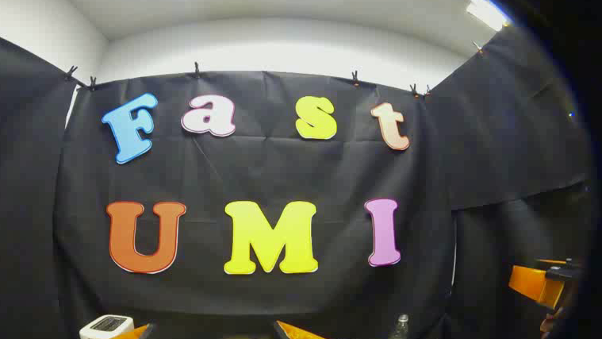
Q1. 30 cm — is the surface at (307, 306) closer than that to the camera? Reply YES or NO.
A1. NO.

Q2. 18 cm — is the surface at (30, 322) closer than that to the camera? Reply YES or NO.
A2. NO.

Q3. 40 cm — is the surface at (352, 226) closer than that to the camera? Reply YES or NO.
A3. NO.

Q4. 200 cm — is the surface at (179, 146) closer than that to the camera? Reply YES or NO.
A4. YES.

